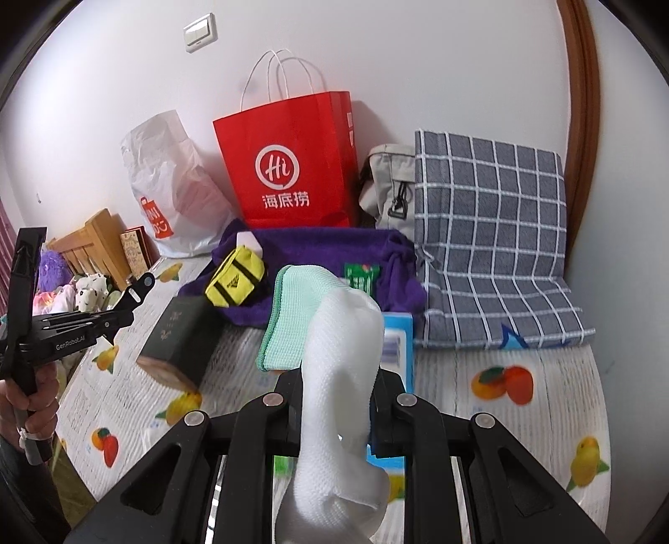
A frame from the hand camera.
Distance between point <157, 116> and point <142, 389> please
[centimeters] Roughly 45.5 centimeters.
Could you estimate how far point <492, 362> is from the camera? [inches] Roughly 10.2 inches.
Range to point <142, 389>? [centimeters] Roughly 27.7 centimeters.
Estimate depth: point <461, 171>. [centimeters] Roughly 30.7 centimeters.
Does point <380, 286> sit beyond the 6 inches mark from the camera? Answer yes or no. Yes.
